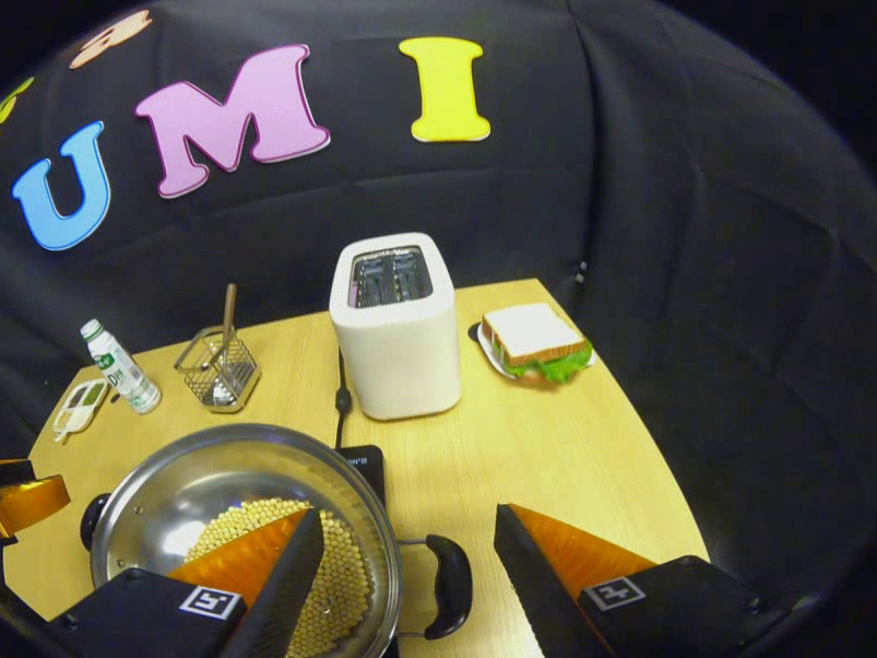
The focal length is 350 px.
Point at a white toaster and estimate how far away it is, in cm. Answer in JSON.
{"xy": [395, 327], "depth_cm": 31.3}
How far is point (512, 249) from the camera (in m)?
0.767
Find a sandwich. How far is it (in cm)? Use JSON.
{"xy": [537, 344], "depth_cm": 39.3}
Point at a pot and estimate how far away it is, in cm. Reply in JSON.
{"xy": [215, 496], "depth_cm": 23.8}
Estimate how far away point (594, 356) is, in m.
0.405
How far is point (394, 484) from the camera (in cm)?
34.5
